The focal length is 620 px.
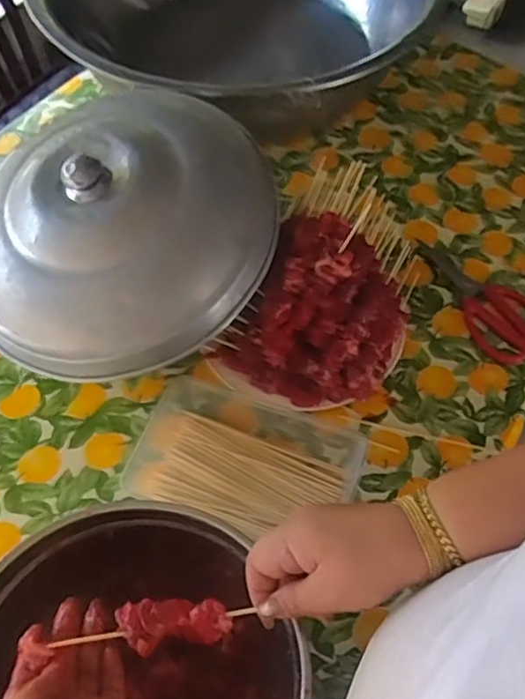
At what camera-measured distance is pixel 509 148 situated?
101.3cm

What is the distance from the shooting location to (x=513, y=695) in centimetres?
20.6

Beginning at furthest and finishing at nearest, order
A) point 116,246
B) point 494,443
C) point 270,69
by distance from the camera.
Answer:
point 270,69 → point 494,443 → point 116,246

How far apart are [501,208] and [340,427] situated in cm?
44.5

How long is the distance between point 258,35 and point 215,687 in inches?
42.45

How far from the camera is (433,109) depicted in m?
1.068

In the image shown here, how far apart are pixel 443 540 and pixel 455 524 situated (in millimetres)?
13

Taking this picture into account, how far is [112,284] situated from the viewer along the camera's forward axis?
63.6 cm

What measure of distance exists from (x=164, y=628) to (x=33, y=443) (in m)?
0.367

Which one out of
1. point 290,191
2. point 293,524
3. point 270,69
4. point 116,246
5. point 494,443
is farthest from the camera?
point 270,69

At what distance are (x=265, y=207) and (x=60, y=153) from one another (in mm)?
221

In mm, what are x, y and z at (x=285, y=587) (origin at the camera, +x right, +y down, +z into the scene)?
(16, 163, 408)

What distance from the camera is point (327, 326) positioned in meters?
0.703

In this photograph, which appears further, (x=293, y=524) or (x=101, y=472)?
(x=101, y=472)

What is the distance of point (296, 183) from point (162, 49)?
1.288 ft

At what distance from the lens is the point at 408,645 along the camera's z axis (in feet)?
1.073

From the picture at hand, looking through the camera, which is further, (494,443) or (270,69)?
(270,69)

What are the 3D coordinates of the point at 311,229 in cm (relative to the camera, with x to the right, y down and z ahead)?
(5.6, -13.0, 71.7)

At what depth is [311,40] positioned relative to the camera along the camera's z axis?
120.2 centimetres

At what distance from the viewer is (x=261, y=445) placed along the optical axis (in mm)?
697

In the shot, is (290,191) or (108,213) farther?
(290,191)

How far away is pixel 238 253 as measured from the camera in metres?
0.665

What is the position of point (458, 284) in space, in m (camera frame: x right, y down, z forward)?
(0.261, -0.083, 0.838)
